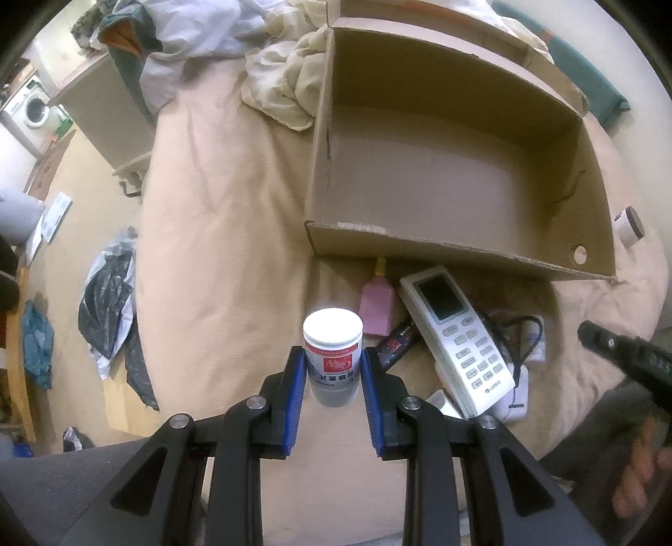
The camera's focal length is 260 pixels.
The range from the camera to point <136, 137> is 0.534 meters.
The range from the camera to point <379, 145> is 0.232 meters.
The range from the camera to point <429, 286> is 0.194 meters.
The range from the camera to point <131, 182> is 0.724 meters.
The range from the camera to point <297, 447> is 0.168 meters.
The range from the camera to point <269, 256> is 0.209 meters.
